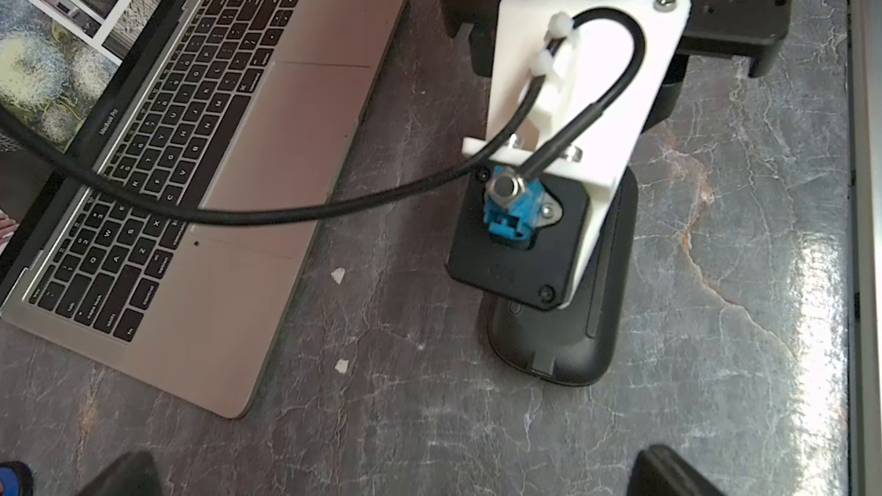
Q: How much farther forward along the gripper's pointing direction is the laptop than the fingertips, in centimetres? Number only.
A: 32.4
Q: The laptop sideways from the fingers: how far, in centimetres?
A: 15.6 to the left
